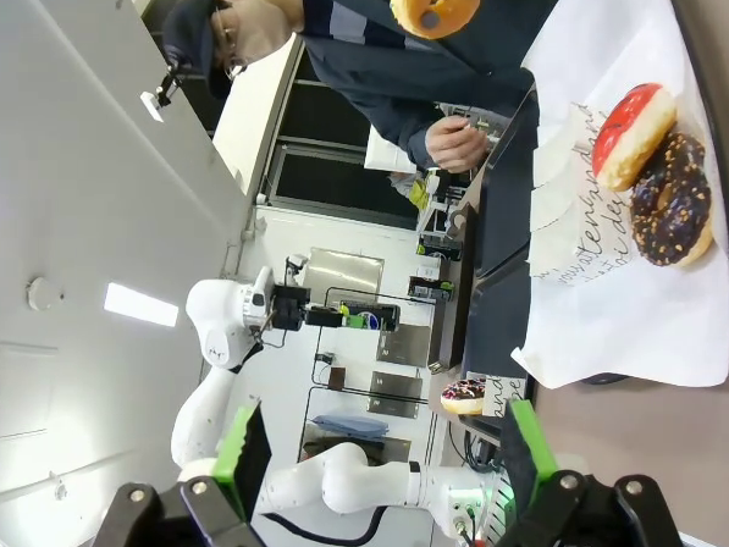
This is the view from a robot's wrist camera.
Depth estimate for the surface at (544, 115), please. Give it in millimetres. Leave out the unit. 507
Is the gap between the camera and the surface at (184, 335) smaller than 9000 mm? Yes.
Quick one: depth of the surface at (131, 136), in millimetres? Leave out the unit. 2563
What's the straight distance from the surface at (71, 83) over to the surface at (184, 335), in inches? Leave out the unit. 93.5
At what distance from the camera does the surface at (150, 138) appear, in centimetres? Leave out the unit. 274.1
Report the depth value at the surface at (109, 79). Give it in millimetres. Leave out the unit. 2175
